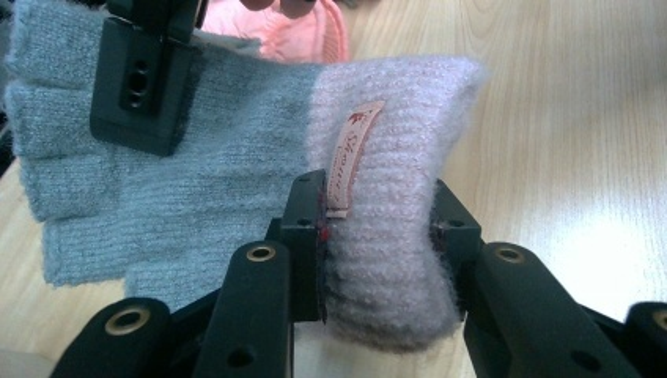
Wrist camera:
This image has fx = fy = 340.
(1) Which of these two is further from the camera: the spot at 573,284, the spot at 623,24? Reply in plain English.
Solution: As for the spot at 573,284 and the spot at 623,24, the farther away is the spot at 623,24.
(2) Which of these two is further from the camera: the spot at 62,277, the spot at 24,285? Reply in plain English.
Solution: As for the spot at 62,277 and the spot at 24,285, the farther away is the spot at 24,285.
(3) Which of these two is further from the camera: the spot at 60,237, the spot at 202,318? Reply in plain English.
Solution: As for the spot at 60,237 and the spot at 202,318, the farther away is the spot at 60,237.
